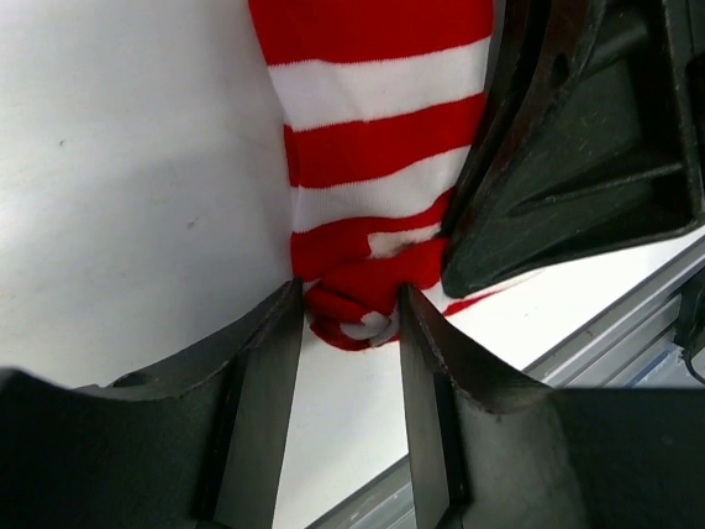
Input: The fabric at (374, 25): still ahead of the fingertips after they advance 9 centimeters in the direction they face? (Y/N)
Output: N
